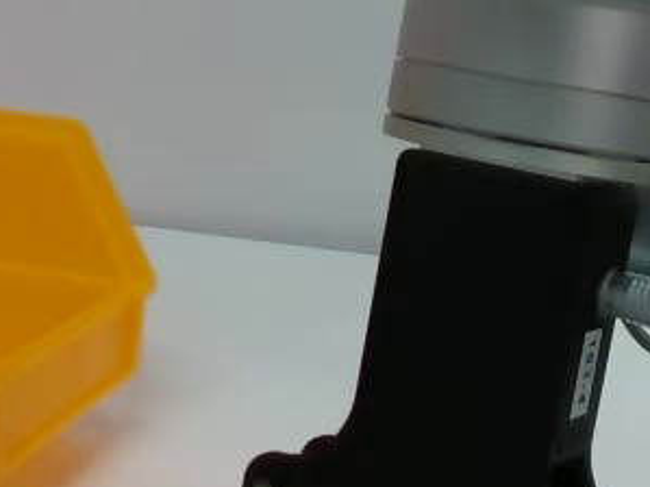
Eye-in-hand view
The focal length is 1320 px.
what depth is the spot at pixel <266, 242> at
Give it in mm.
Maybe 823 mm.
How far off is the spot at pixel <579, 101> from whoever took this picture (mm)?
The spot at pixel <579, 101> sits about 183 mm away.
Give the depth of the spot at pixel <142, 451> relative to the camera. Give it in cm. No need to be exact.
Depth: 51 cm.
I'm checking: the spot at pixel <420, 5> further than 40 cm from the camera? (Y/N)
N
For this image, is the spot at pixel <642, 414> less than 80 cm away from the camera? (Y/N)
Y
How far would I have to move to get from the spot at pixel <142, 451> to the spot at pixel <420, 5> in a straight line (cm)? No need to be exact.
It's about 35 cm.
